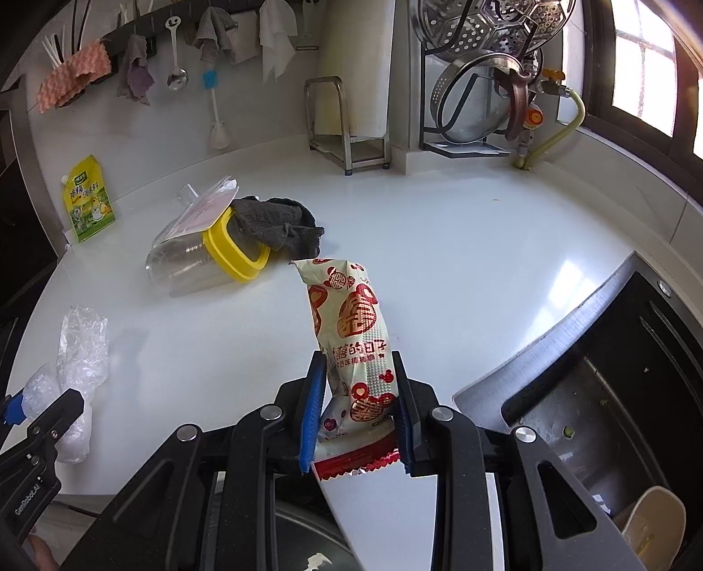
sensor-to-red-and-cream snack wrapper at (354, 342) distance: 9.8 cm
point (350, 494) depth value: 11.6 cm
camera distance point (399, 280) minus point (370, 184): -15.8 cm
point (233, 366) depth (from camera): 18.0 cm
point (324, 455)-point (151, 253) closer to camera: point (324, 455)
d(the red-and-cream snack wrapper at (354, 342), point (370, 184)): 34.4 cm
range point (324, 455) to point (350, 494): 5.9 cm
